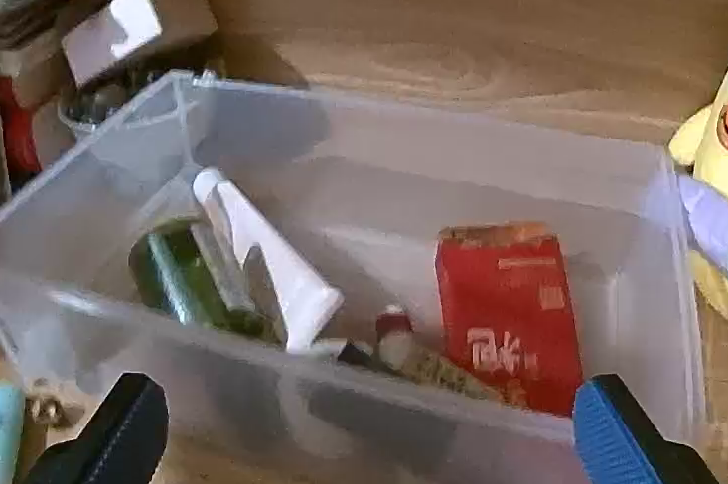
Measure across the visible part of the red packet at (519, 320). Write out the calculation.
Real size ≈ 5.6 cm
Opposite edges: (444, 329), (573, 314)
Apparent size = √((573 − 444)² + (329 − 314)²) = 130 px
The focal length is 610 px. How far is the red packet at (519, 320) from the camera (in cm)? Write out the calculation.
Depth = focal length × real size ÷ apparent size = 610 × 5.6 ÷ 130 = 26.3 cm
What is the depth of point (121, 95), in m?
0.334
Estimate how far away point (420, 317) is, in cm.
27.8
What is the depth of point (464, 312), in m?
0.254
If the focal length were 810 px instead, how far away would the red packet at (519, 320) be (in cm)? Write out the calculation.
Depth = focal length × real size ÷ apparent size = 810 × 5.6 ÷ 130 = 34.9 cm
